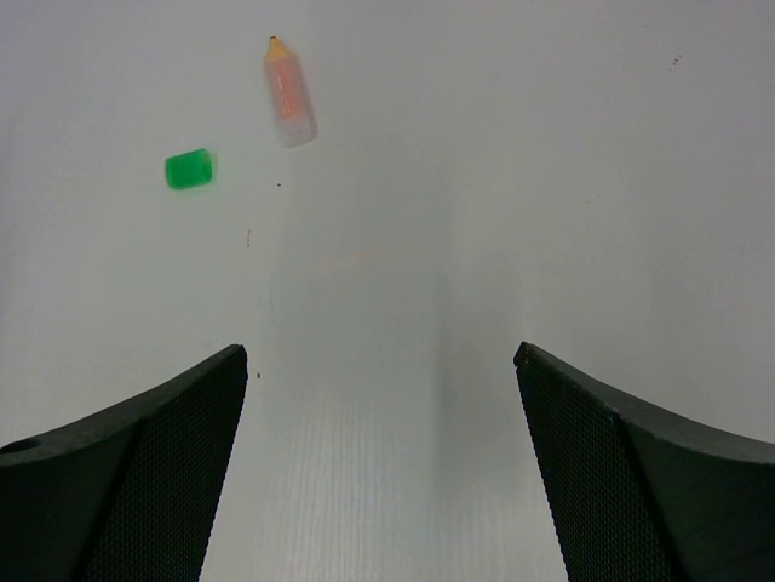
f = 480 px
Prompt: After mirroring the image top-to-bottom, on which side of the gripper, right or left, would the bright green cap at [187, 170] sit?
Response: left

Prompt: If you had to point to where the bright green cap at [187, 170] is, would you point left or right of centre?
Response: left

